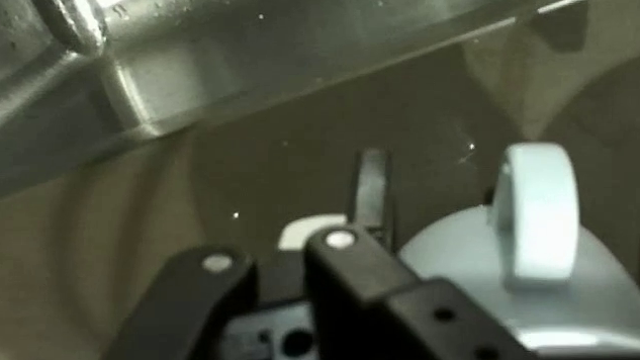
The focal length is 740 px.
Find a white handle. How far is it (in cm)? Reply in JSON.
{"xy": [536, 192], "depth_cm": 15.1}
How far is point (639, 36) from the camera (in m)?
0.202
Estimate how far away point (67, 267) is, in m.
0.219
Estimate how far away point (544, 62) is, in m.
0.203
